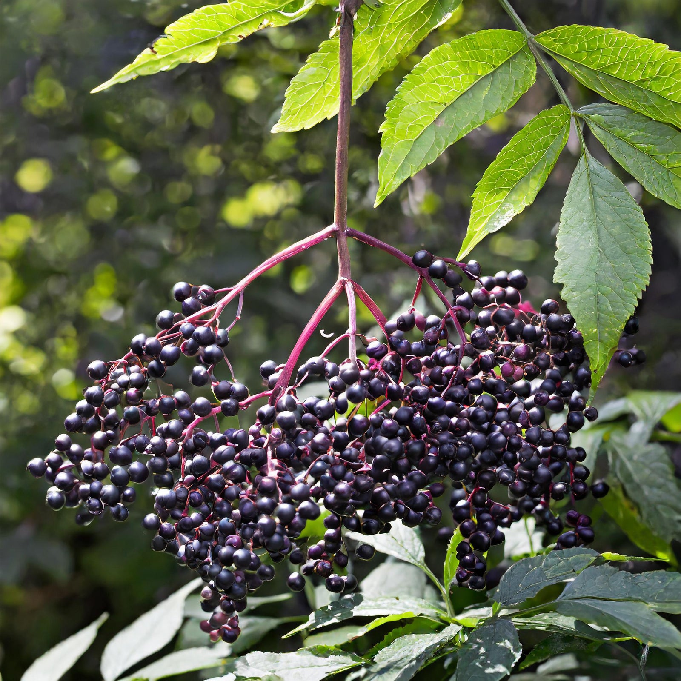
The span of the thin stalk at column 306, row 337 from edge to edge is 0.3 centimetres.
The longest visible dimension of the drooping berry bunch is 17.9 centimetres.
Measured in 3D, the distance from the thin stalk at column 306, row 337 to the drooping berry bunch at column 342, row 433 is 3.3 centimetres.
